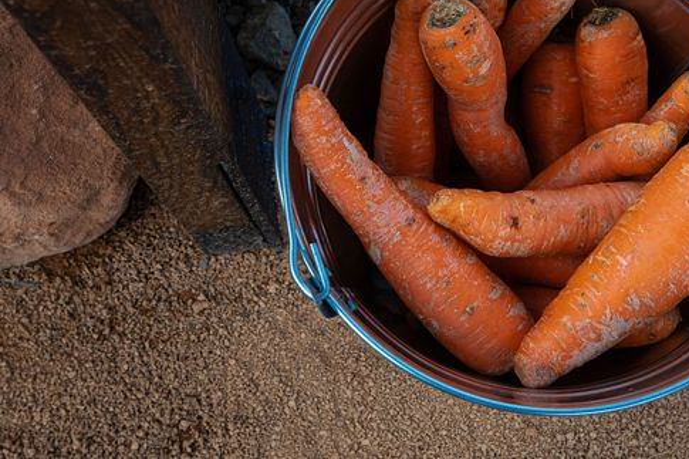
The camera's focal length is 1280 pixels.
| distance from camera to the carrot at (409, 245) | 68.7 centimetres. |
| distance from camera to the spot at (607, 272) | 66.8 centimetres. |
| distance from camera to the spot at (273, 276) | 80.7 centimetres. |
